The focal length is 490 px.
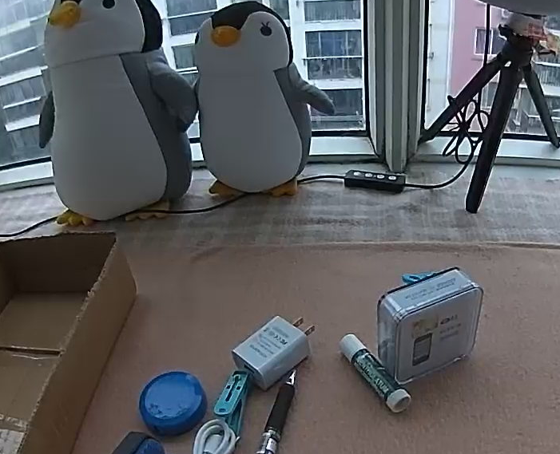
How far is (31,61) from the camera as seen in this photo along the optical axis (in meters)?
0.650

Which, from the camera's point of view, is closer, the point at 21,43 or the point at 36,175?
the point at 21,43

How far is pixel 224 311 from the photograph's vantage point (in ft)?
1.380

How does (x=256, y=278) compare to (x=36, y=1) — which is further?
(x=36, y=1)

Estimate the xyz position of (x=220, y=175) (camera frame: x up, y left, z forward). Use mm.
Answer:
(60, 70, 571)

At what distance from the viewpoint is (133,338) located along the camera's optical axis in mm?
409

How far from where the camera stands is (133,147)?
0.535m

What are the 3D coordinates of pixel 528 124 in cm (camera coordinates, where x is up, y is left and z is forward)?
(14.7, -32.6, 59.5)

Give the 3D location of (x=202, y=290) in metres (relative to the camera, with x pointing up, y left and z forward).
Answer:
(-0.057, 0.072, 0.450)

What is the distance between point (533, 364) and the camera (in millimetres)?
324

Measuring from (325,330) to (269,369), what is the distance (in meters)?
0.069

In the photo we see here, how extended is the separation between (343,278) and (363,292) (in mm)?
27

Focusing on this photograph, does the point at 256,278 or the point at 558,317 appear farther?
the point at 256,278

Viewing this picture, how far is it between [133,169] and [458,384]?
410mm

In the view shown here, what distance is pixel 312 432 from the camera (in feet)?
1.014

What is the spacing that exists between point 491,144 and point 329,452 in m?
0.355

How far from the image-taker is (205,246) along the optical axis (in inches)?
20.11

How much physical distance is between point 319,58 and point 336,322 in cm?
35.2

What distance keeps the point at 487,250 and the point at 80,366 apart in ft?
1.231

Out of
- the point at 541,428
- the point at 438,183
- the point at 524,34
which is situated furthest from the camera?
the point at 438,183

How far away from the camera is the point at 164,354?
0.388m

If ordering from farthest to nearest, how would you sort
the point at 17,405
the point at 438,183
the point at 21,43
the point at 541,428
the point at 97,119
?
the point at 21,43 > the point at 438,183 > the point at 97,119 > the point at 17,405 > the point at 541,428

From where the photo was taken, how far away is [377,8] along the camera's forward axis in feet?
1.663
